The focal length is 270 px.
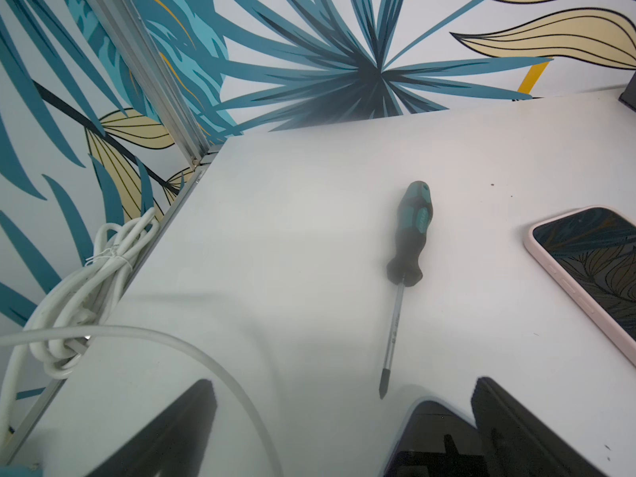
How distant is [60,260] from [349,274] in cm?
29.2

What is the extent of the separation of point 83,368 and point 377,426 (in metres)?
0.226

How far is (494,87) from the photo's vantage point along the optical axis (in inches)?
13.72

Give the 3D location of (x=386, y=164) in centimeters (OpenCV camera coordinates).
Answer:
(8.2, -8.2, 30.9)

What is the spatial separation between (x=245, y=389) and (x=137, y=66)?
1.367 feet

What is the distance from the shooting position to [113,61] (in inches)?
14.36

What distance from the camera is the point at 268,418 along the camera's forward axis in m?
0.167

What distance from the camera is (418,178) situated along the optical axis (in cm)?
27.9

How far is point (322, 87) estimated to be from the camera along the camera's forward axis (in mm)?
387

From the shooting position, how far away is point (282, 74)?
38.5cm

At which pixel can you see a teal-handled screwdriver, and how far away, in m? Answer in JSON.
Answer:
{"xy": [410, 231], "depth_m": 0.202}

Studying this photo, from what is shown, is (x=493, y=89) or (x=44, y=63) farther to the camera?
(x=493, y=89)

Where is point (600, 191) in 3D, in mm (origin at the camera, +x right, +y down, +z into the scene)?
(252, -39, 214)

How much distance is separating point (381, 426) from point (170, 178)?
43.7 cm

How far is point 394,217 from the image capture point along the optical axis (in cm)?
25.0

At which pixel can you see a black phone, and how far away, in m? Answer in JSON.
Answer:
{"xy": [437, 433], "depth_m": 0.132}

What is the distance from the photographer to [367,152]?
33.5 centimetres

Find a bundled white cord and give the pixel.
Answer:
[85,289]

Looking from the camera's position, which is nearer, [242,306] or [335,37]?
[242,306]

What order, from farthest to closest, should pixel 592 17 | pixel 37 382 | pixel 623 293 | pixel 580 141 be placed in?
pixel 592 17, pixel 580 141, pixel 37 382, pixel 623 293
